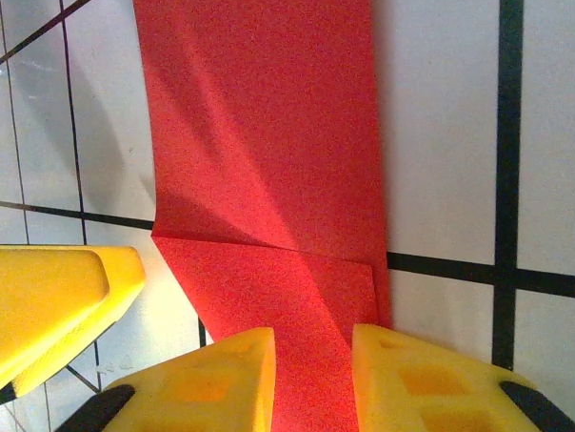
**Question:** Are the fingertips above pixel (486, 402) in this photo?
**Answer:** Yes.

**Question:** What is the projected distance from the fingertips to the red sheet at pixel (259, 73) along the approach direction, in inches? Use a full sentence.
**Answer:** The axial distance from the jaws to the red sheet at pixel (259, 73) is 1.7 inches.

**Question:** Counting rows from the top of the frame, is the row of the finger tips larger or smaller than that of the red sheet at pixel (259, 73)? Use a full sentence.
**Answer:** The row number is larger for the finger tips.

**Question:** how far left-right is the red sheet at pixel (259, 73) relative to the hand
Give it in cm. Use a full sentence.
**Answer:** Laterally, the red sheet at pixel (259, 73) lies away from the gripper tips by 1.5 centimetres left.

